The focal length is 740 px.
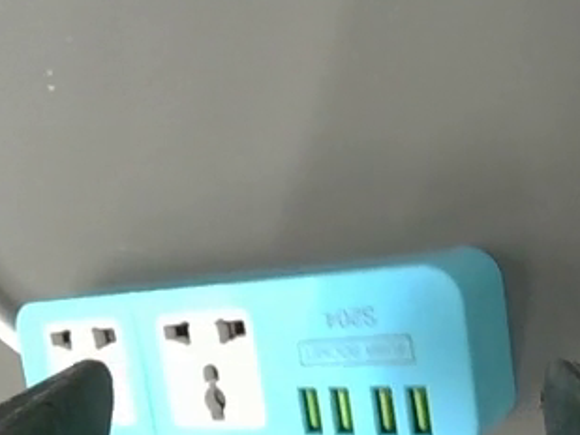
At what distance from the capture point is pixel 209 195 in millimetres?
241

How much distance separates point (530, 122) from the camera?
18.5 cm

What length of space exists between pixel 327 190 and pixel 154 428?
0.088 m

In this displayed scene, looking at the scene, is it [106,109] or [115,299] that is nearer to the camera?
[115,299]

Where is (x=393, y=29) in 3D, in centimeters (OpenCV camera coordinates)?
(2.8, -5.1, 20.3)

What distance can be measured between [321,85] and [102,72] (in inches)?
3.40

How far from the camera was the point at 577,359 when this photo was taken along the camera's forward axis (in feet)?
0.598

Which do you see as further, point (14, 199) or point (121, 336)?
point (14, 199)

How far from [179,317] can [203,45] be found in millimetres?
86

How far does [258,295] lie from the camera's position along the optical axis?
19.6 cm

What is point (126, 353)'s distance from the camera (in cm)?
22.4

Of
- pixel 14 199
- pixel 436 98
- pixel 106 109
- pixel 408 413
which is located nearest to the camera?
pixel 408 413

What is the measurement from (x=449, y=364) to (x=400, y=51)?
86mm

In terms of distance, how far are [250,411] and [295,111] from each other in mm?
88

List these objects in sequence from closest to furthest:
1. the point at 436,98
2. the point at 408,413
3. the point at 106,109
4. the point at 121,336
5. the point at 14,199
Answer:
the point at 408,413 < the point at 436,98 < the point at 121,336 < the point at 106,109 < the point at 14,199

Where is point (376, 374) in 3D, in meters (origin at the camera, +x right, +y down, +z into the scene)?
(0.021, 0.039, 0.178)

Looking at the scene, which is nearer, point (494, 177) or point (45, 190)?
point (494, 177)

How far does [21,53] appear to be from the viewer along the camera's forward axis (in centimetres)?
28.1

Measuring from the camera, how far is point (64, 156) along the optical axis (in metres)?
0.274

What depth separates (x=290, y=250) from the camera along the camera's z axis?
0.226 meters

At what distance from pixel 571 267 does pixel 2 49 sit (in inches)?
8.61

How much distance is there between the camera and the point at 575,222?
18.0 centimetres

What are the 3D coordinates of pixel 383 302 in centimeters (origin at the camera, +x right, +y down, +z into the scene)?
(2.3, 2.1, 17.6)
